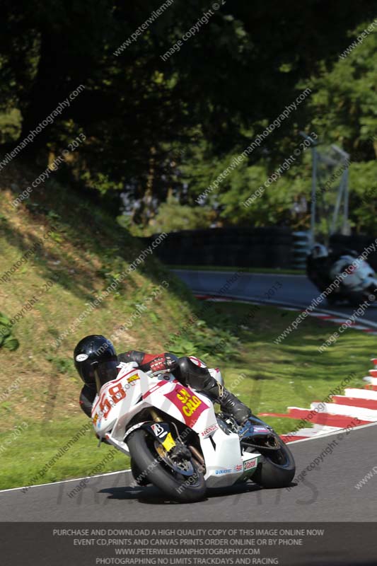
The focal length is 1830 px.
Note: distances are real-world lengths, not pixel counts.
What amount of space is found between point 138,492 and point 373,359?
13.0 meters

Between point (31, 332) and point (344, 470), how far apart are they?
10408 mm

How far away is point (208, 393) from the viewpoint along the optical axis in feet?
44.9

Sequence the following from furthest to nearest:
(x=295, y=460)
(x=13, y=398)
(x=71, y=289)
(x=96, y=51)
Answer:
(x=96, y=51)
(x=71, y=289)
(x=13, y=398)
(x=295, y=460)

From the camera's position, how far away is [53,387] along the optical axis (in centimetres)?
2272

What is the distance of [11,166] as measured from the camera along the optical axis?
32.0m

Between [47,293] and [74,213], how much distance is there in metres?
5.47

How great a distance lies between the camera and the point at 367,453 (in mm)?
15953

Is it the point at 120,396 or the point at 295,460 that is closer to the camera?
the point at 120,396

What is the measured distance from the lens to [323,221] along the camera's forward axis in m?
66.7

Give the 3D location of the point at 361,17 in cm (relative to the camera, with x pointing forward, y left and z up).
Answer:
(3628, -343, 526)

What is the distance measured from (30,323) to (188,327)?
438 cm

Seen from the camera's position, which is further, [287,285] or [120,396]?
[287,285]

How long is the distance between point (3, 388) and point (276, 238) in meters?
34.8

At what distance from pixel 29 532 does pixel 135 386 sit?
173cm

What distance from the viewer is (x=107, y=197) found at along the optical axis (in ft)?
159

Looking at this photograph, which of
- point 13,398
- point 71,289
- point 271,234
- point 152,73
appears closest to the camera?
point 13,398

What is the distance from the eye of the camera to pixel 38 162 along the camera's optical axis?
42.6 m

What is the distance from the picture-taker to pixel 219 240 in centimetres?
6000

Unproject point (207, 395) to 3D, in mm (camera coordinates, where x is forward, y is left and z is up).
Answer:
(13727, -143, -845)

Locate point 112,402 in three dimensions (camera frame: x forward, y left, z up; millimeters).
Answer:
(12891, 533, -844)

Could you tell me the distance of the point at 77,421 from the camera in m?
21.1

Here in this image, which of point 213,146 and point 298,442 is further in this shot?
point 213,146
